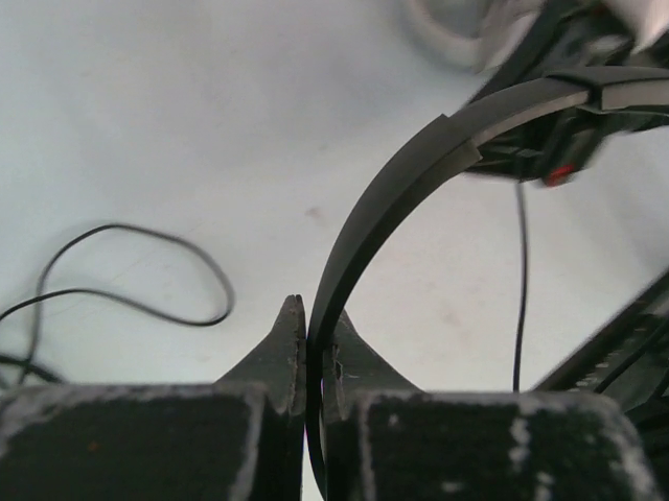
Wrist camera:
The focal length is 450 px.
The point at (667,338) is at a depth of 0.502 m.
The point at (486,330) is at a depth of 0.459 m.
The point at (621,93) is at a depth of 0.082 m.
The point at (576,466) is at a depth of 0.031 m.
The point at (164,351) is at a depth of 0.381 m.
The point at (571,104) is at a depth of 0.083 m.
